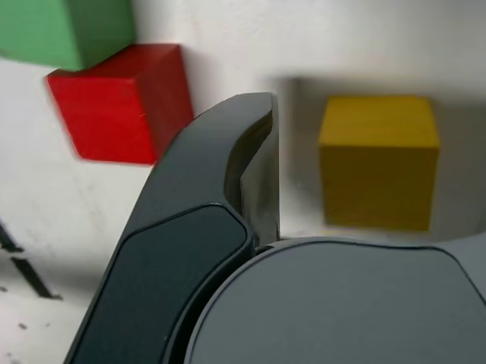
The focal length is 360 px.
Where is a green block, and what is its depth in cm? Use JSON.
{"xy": [51, 3], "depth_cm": 12.3}
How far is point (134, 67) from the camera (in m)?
0.141
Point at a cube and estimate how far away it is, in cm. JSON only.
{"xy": [125, 107], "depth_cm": 14.1}
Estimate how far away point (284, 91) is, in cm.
16.1
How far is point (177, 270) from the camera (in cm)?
6.4
